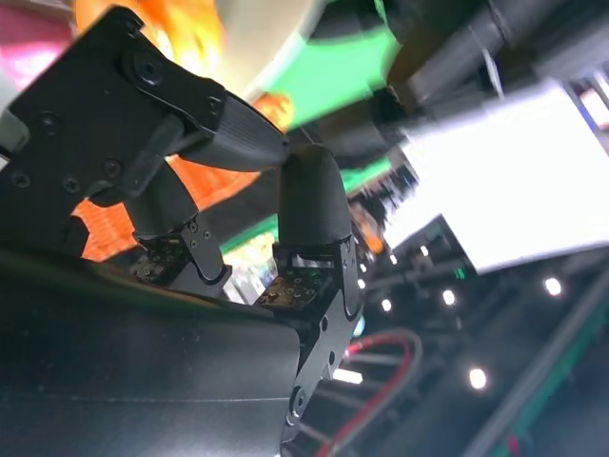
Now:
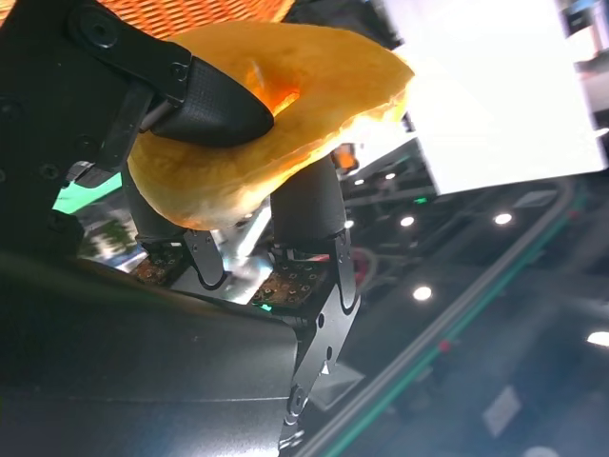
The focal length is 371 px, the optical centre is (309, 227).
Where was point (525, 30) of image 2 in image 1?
[533, 106]
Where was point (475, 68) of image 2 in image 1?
[489, 145]
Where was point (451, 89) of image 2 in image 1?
[469, 167]
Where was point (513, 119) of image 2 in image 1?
[539, 189]
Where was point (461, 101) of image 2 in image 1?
[481, 177]
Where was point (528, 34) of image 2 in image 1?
[536, 109]
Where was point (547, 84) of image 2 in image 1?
[568, 152]
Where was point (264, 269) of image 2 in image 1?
hidden
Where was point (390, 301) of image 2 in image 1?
[442, 390]
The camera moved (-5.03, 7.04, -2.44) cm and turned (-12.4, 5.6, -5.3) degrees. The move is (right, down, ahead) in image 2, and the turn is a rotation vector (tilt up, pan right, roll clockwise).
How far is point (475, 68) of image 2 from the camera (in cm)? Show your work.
Match in image 1: (489, 145)
Lens distortion: small
Without the rotation = (489, 145) rotated by (12.4, -5.6, 5.3) degrees = (467, 77)
Parallax in y = 77 - 68 = 9 px, too small to triangulate
Depth by eye ≈ 210.4 cm
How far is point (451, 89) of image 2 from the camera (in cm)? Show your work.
Match in image 1: (469, 167)
Lens distortion: small
Without the rotation = (469, 167) rotated by (12.4, -5.6, 5.3) degrees = (444, 98)
Parallax in y = 98 - 89 = 9 px, too small to triangulate
Depth by eye ≈ 226.5 cm
